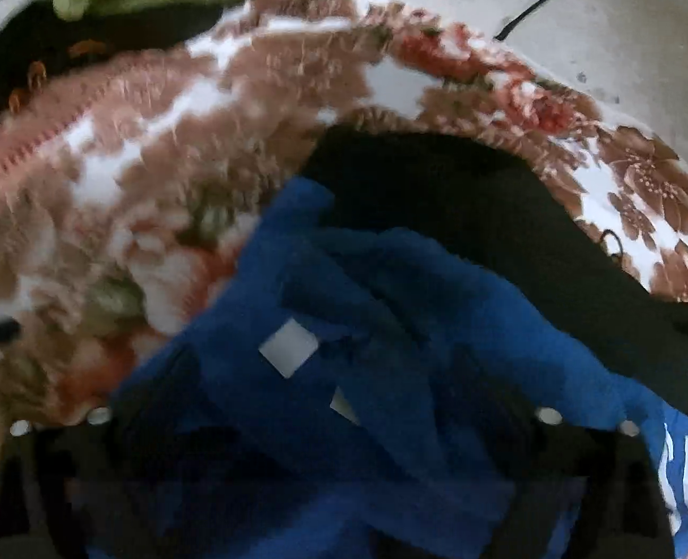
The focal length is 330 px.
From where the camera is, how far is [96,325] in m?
0.172

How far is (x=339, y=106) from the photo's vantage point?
0.300m

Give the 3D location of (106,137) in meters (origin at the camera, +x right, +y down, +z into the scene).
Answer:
(-0.260, -0.154, 0.263)

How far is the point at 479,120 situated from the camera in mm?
300

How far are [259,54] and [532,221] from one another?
1.246 feet

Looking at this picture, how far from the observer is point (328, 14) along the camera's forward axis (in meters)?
0.382

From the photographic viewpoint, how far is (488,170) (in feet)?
0.719

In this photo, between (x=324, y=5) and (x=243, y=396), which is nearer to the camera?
(x=243, y=396)

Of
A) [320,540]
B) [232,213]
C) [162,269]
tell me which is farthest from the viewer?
[232,213]

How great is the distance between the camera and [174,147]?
25.9cm

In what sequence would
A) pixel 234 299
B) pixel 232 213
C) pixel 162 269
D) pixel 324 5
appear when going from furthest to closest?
pixel 324 5, pixel 232 213, pixel 162 269, pixel 234 299

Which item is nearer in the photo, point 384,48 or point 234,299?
point 234,299

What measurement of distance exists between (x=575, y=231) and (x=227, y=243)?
0.259m

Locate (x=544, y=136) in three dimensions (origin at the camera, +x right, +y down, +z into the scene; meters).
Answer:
(0.252, -0.172, 0.319)

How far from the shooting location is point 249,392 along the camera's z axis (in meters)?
0.132

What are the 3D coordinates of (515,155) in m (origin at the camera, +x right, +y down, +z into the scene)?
(0.140, -0.098, 0.224)

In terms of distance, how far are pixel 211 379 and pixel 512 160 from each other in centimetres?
25.3

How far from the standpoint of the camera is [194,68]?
0.334 meters

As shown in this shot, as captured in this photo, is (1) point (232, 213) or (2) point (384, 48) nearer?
(1) point (232, 213)

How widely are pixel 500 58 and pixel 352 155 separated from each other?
0.328m

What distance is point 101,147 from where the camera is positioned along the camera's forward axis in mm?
255

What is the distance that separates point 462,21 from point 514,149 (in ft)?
0.906

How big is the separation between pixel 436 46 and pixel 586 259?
34.5 centimetres
